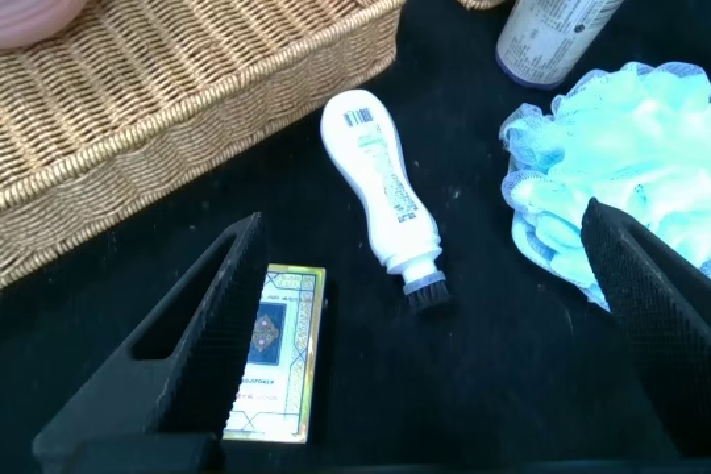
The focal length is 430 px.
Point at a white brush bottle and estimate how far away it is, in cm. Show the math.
Pixel: (360, 133)
Edge pixels: (340, 93), (436, 303)
Size in pixels = √((436 − 340)² + (303 − 93)²) = 231 px
Physical size ≈ 14.7 cm
Depth = focal length × physical size ÷ size in pixels = 430 × 14.7 ÷ 231 = 27.4 cm
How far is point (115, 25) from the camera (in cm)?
29.8
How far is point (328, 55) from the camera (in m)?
0.271
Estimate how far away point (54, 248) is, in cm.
24.7
